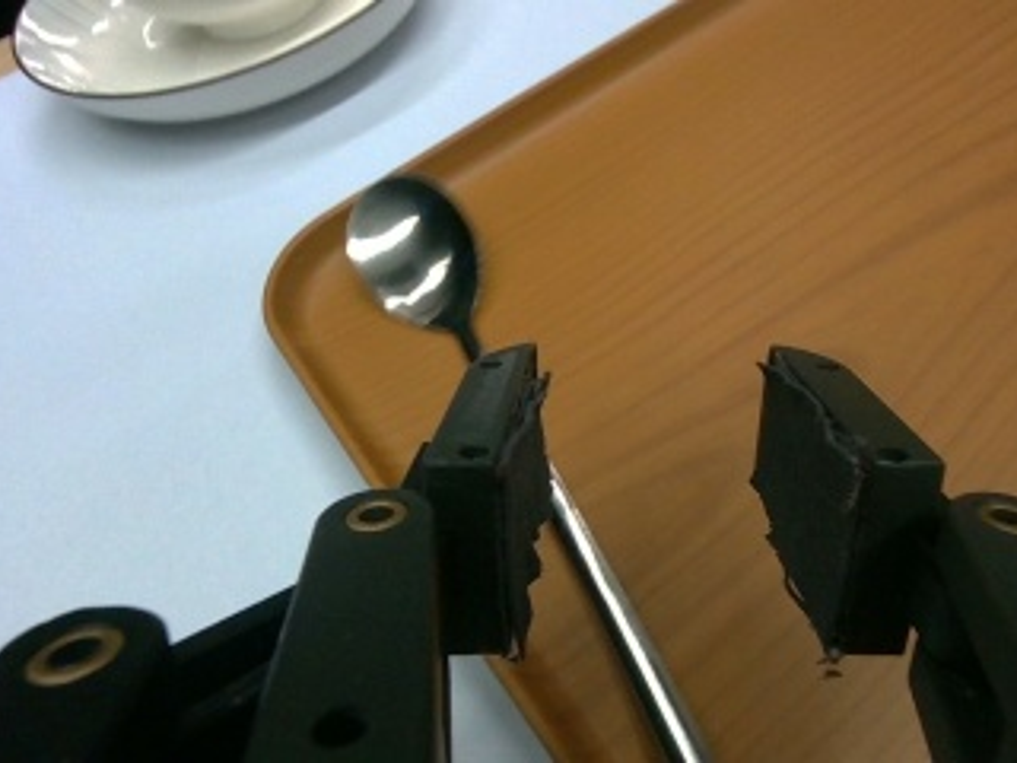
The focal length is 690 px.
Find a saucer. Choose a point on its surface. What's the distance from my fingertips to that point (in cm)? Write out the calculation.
Where the fingertips would meet: at (646, 427), depth ≈ 11.4 cm
Saucer: at (144, 71), depth ≈ 29.2 cm
Ahead = object depth − fingertip depth = 29.2 − 11.4 = 17.8 cm
Right of the fingertips ≈ -19.9 cm
Down from the fingertips ≈ -14.0 cm
Straight-line distance = √(ahead² + right² + down²) = √(17.8² + (-19.9)² + (-14.0)²) = 30.1 cm
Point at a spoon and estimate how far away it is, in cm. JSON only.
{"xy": [411, 243], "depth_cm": 20.8}
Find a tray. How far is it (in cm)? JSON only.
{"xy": [926, 189], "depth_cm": 20.7}
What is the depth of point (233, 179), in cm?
26.1
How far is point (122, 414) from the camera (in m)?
0.21
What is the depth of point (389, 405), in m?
0.19
